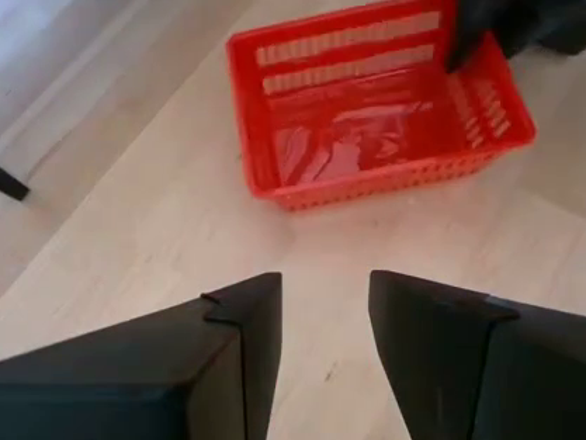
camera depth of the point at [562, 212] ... 29 cm.
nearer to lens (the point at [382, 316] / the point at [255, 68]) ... The point at [382, 316].
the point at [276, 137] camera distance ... 32 cm.
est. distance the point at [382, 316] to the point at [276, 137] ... 24 cm.
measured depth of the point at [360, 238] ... 29 cm.
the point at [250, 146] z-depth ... 26 cm.
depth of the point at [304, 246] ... 29 cm.
